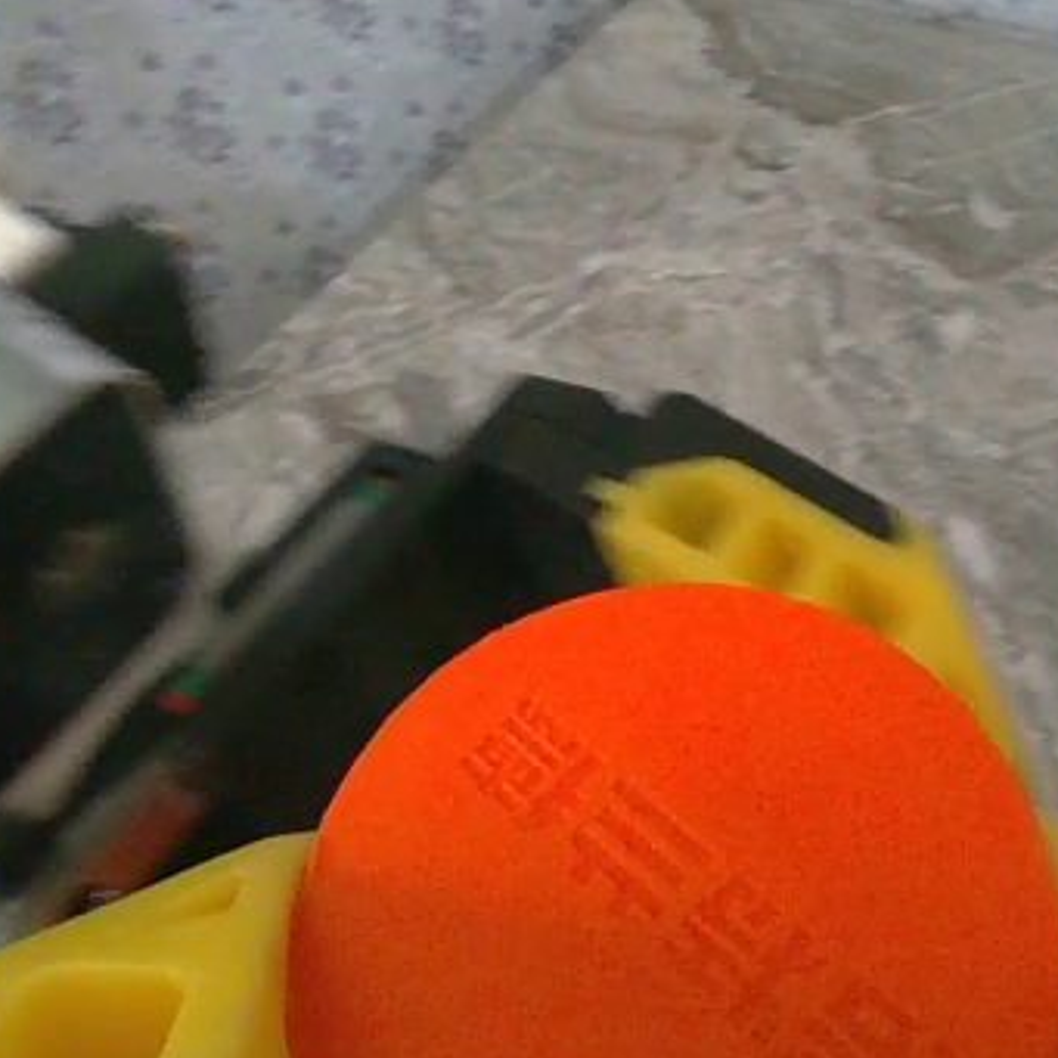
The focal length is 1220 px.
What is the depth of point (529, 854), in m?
0.078
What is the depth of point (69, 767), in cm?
14.0
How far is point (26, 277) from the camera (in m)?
0.113
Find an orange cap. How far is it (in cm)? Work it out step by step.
Location: (684, 895)
Edge pixels: (302, 887), (1053, 887)
Size in pixels = 1053 - 302 = 751 px
True size ≈ 4.8 cm
Depth = focal length × true size / size in pixels = 1220 × 4.8 / 751 = 7.8 cm
